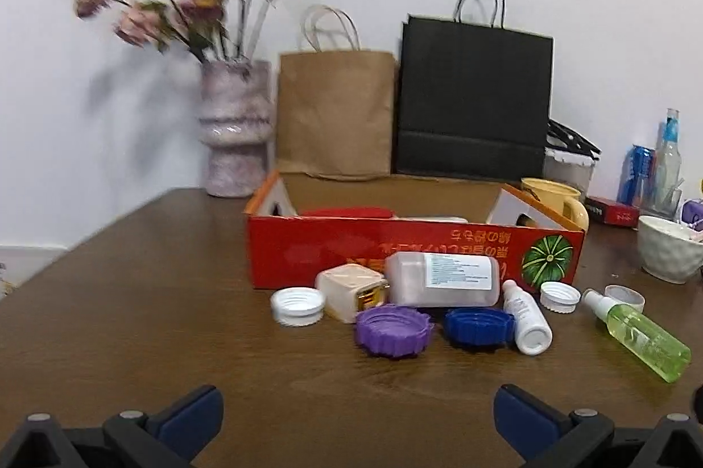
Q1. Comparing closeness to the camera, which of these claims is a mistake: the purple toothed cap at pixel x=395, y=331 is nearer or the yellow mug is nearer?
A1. the yellow mug is nearer

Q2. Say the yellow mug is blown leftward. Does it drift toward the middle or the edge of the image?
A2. the middle

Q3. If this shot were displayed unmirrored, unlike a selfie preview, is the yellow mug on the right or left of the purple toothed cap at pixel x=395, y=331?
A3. right

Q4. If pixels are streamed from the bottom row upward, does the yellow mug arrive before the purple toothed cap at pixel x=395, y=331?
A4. no

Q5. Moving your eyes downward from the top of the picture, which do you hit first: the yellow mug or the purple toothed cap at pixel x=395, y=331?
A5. the yellow mug

